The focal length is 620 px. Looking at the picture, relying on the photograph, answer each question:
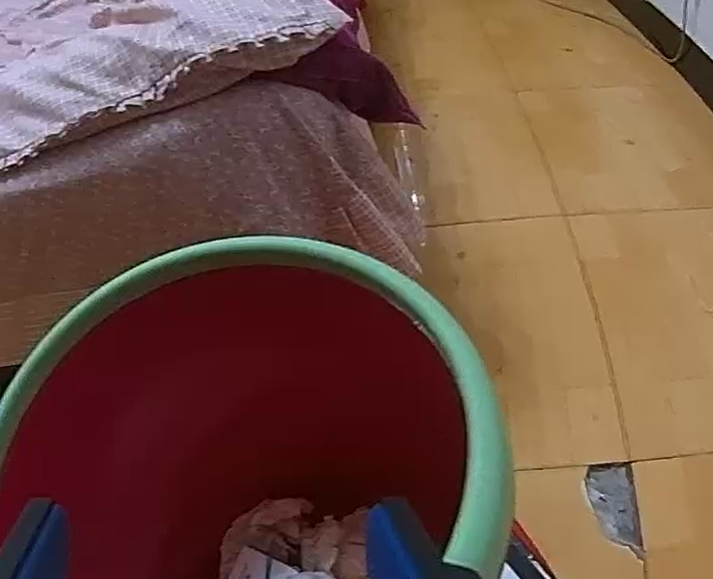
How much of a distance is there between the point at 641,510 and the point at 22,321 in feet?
2.785

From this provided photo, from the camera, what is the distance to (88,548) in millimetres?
302

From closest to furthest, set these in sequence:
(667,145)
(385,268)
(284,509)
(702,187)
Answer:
(385,268)
(284,509)
(702,187)
(667,145)

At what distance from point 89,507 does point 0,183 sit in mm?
510

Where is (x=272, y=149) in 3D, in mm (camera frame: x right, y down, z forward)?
(-84, -148, 635)

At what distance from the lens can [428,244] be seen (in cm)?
107.4

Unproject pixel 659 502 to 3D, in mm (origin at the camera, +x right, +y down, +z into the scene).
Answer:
(395, 247, 675)

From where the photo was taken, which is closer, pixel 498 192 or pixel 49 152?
pixel 49 152

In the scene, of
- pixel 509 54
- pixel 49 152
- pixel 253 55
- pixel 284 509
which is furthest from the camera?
pixel 509 54

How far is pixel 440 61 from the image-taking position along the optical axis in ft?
5.274

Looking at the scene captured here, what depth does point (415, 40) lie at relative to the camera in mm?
1740

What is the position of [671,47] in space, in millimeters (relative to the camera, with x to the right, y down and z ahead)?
(885, -657, 1425)

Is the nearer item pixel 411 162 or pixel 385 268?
pixel 385 268

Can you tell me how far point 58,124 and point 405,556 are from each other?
677 mm

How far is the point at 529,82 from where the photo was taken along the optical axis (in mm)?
1459

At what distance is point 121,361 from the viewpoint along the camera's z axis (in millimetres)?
302

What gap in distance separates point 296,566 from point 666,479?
0.542m

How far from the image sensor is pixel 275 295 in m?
0.294

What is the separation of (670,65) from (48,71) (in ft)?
4.981

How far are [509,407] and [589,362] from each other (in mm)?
145

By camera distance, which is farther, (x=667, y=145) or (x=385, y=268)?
(x=667, y=145)

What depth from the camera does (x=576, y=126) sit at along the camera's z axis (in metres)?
1.285

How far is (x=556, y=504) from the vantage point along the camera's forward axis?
0.702m
